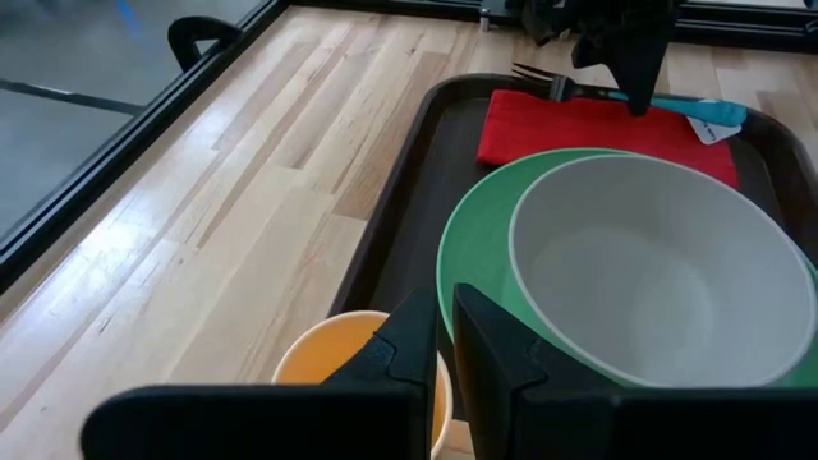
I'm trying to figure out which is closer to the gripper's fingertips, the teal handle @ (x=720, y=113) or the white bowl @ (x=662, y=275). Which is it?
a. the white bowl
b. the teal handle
a
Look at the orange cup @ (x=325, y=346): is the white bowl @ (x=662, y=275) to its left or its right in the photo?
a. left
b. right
b
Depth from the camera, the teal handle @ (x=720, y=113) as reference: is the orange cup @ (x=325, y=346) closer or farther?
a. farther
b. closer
b
